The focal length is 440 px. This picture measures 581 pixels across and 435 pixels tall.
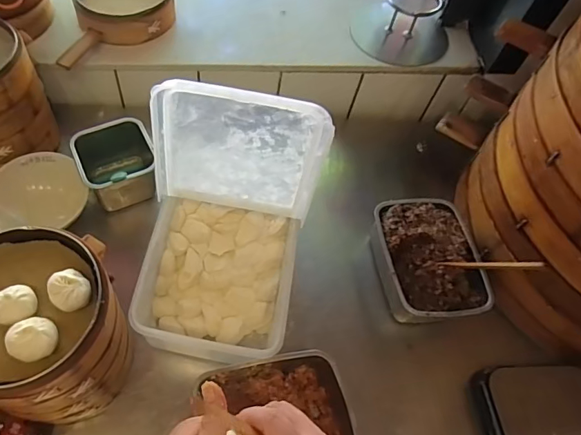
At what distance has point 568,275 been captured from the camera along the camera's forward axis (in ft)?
1.987

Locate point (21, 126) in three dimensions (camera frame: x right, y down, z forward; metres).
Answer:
(-0.424, -0.144, 0.643)

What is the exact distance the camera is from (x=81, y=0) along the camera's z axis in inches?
29.82

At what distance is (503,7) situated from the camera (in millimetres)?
837

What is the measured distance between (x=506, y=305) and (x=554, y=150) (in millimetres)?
241

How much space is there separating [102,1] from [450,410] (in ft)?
2.866

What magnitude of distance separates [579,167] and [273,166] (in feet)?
1.129

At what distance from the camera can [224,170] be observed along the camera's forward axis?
0.581m

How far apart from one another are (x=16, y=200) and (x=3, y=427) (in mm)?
338

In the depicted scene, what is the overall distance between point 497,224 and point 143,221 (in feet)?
1.812

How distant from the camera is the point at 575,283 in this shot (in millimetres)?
603

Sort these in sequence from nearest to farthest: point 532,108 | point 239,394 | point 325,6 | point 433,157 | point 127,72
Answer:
point 239,394 → point 532,108 → point 127,72 → point 325,6 → point 433,157

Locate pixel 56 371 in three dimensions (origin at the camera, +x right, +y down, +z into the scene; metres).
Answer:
(-0.220, 0.145, 0.384)

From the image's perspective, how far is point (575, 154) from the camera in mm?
561

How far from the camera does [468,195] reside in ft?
2.560

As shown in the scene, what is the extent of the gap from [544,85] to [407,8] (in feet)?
1.037

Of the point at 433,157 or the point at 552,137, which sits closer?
the point at 552,137

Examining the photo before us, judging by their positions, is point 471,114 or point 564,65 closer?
point 564,65

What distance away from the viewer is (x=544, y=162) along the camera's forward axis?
0.605 m

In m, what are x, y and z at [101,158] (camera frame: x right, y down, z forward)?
(-0.327, -0.103, 0.725)

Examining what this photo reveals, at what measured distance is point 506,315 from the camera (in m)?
0.718

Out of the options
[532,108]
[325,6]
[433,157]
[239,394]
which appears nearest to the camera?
[239,394]

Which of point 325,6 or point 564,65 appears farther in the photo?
point 325,6
